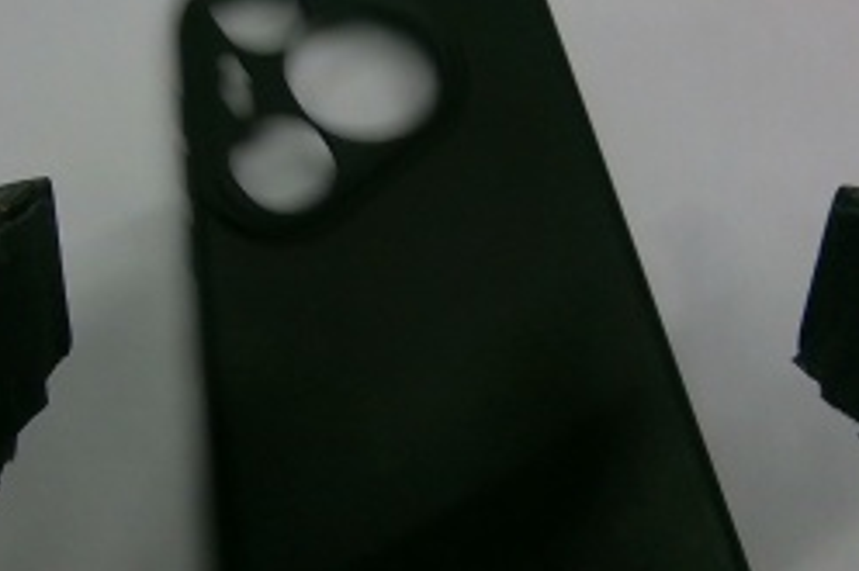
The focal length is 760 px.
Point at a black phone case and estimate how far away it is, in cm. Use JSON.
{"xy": [458, 451], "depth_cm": 11.0}
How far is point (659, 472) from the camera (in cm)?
11.0
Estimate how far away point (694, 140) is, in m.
0.146
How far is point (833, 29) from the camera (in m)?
0.159
